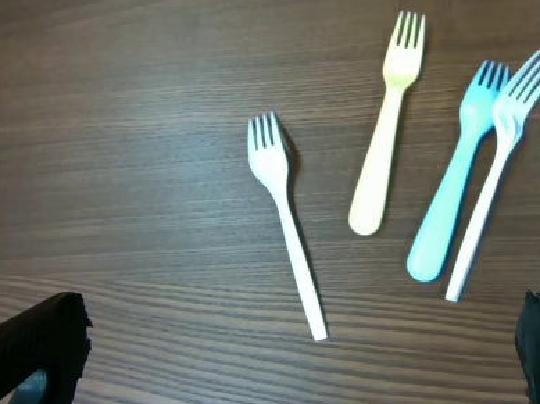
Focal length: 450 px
Q1. Can you tell me whether the white plastic fork at (268, 161) is within 15 inches of the gripper's fingertips in a straight line? (yes/no)
A1. Yes.

Q2. To line up with the yellow plastic fork at (407, 40), does the gripper go right or left?
A2. Right.

Q3. left or right: the blue fork at (432, 243) position relative to gripper in the image?
A3. Right.

